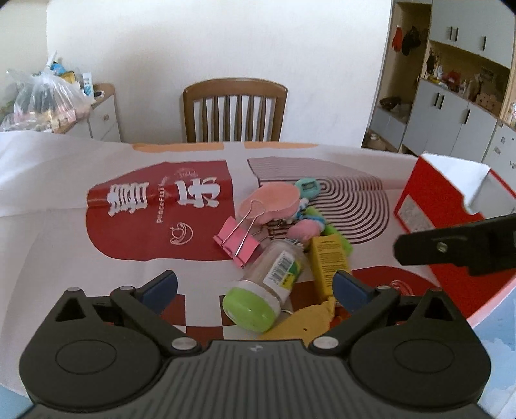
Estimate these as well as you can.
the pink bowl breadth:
8 centimeters.
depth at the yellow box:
22 centimeters.
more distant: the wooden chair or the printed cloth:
The wooden chair.
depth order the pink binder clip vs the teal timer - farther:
The teal timer.
